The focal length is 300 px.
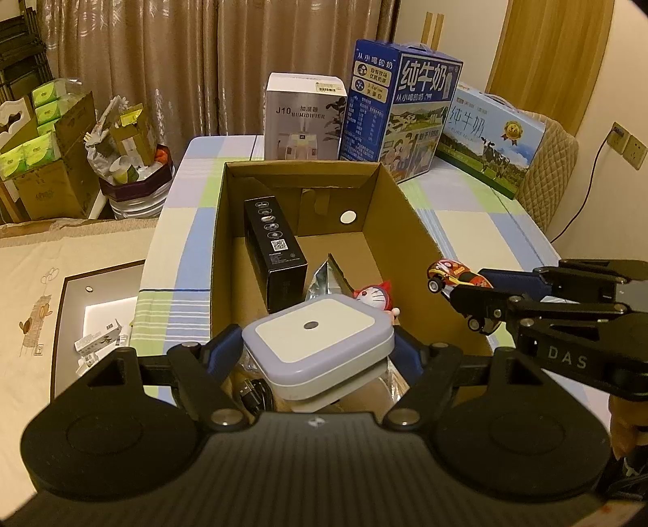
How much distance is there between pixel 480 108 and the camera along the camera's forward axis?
57.8 centimetres

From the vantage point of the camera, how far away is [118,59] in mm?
1019

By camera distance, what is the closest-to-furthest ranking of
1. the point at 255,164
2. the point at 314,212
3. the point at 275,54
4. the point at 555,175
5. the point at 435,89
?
the point at 255,164
the point at 314,212
the point at 435,89
the point at 555,175
the point at 275,54

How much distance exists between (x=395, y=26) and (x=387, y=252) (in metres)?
1.350

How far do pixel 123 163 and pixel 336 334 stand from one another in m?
1.061

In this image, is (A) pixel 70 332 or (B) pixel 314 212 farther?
(A) pixel 70 332

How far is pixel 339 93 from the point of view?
0.449 m

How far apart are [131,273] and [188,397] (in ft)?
2.146

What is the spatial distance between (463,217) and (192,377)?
59.5 centimetres

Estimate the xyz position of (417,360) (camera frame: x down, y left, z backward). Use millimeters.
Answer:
(40, -39, -108)

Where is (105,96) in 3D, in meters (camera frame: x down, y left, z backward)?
(-0.846, 1.119, -1.141)

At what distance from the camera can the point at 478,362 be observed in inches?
3.36

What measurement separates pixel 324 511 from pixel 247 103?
162.8 centimetres

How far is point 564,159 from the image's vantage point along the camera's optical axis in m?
0.758

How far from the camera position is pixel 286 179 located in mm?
387

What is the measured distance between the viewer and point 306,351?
11.5 cm

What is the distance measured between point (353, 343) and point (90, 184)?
3.999 ft

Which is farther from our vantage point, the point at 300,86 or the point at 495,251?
the point at 495,251

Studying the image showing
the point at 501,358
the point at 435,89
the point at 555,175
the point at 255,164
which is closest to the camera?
the point at 501,358

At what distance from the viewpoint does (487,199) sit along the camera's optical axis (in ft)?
2.042

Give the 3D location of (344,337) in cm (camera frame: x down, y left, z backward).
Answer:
(3.3, -1.2, -12.0)

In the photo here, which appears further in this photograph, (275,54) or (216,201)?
(275,54)

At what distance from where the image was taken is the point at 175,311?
349 millimetres
